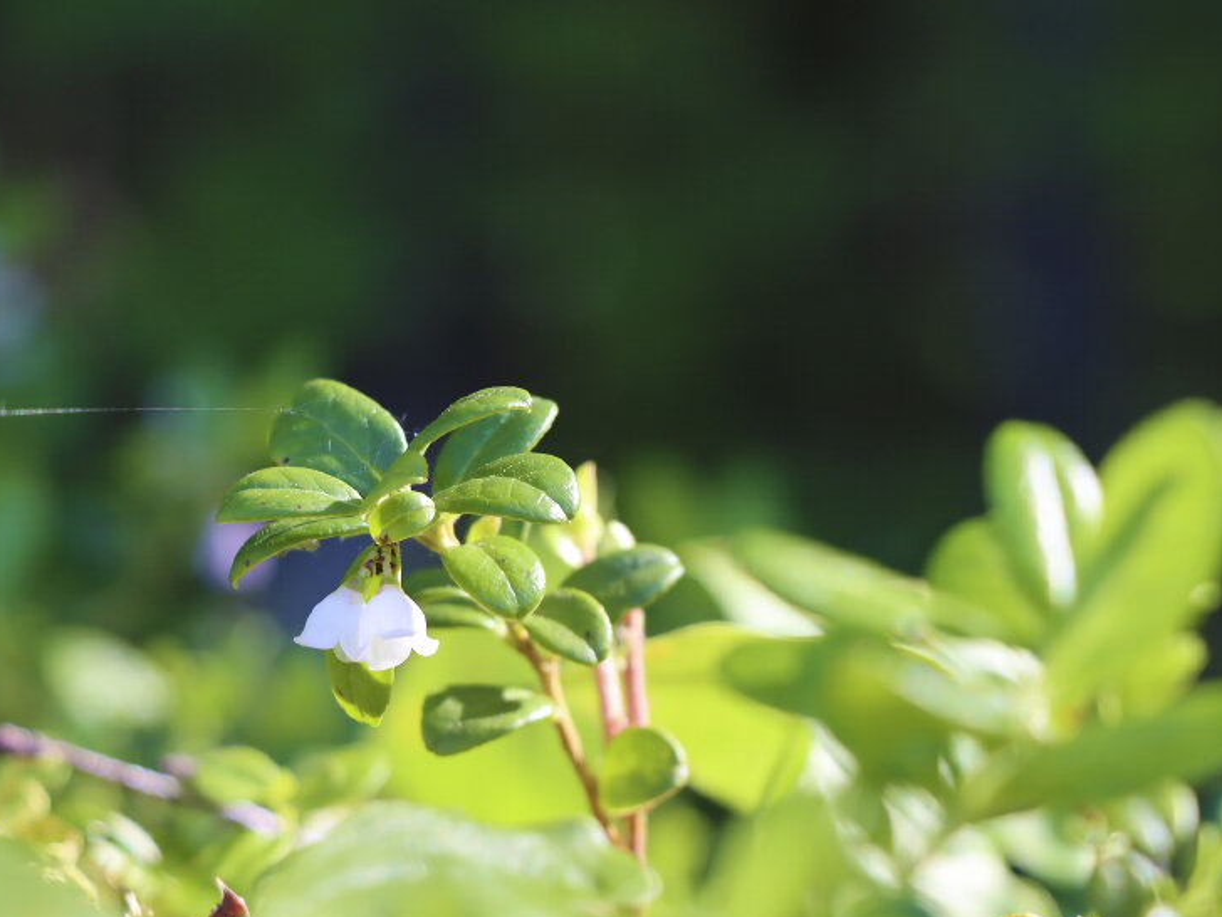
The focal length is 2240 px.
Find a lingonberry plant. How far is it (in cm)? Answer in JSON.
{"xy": [480, 578], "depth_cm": 17.8}
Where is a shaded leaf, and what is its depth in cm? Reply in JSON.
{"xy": [286, 496], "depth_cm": 17.8}
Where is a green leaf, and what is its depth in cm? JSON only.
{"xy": [1128, 751], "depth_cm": 16.6}
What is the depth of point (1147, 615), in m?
0.19
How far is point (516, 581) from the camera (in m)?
0.18
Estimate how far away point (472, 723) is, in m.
0.19
